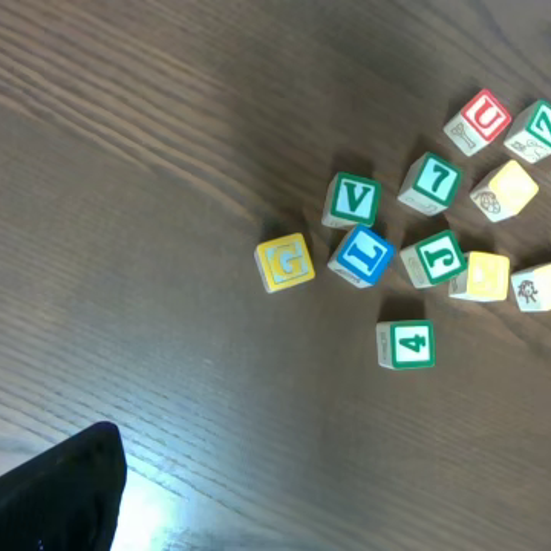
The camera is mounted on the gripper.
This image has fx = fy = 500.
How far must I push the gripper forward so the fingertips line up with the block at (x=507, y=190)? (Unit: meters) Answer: about 0.271 m
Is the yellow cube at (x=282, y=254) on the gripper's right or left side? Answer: left
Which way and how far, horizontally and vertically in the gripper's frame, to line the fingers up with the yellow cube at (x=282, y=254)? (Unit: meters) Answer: left 0.037 m and down 0.053 m
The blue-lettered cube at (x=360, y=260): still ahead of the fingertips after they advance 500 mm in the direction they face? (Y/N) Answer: N
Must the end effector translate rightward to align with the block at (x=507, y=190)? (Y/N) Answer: Y
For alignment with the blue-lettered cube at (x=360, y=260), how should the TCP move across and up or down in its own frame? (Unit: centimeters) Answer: right 1.2 cm and down 6.1 cm
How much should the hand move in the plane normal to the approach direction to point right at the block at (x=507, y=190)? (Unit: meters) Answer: right 0.117 m and down 0.028 m
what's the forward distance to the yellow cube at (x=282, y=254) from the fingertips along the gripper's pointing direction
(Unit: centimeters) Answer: about 21.4 cm
